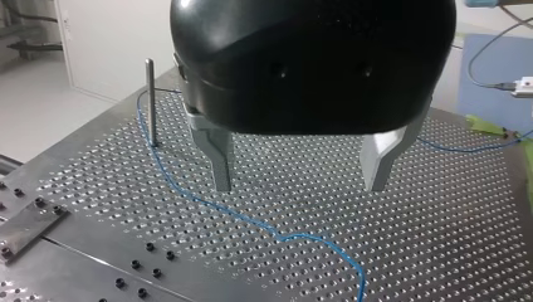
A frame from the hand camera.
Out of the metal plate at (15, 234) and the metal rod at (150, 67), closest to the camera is the metal plate.
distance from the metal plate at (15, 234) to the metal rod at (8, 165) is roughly 19.1 cm
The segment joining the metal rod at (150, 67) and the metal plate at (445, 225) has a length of 52.9 cm.
